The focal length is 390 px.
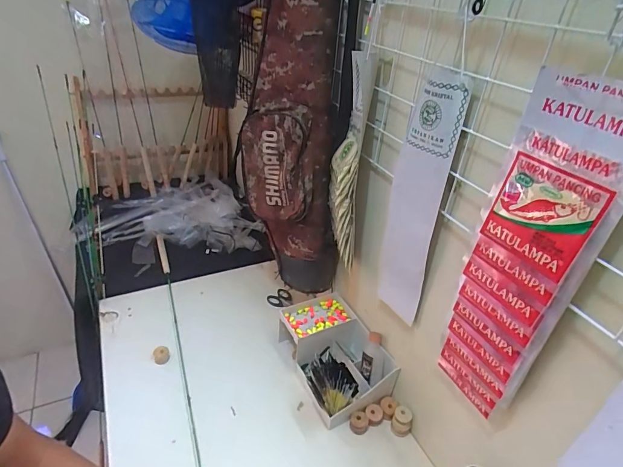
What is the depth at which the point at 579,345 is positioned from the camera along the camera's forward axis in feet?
1.341

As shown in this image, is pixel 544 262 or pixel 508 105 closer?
pixel 544 262

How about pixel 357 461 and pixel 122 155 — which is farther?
pixel 122 155

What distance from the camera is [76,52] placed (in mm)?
1118

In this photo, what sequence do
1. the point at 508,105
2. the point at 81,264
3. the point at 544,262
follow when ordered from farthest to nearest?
the point at 81,264, the point at 508,105, the point at 544,262

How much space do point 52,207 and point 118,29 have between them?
1.898 ft

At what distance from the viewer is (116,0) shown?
1070mm

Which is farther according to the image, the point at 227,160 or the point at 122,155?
the point at 227,160

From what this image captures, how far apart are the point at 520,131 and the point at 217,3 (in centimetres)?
69.2

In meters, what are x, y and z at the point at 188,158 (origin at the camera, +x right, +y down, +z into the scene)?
(-0.435, -0.264, 1.372)

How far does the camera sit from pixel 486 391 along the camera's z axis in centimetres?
50.7

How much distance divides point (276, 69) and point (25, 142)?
93.9cm

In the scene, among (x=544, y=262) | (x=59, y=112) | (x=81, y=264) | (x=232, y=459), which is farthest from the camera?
(x=59, y=112)

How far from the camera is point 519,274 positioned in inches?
16.30

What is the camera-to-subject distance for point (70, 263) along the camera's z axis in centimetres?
125.0

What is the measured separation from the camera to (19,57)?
1072 millimetres

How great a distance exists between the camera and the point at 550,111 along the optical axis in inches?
14.63

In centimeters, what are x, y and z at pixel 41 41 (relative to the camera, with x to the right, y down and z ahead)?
(-74.5, -52.9, 107.0)

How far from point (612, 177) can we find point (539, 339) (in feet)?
0.605

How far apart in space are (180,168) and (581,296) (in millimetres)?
1308

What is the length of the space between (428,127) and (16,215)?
128.3 centimetres

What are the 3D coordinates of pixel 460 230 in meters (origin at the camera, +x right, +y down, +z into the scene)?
(0.205, -0.004, 0.532)

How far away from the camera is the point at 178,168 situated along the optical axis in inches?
55.52
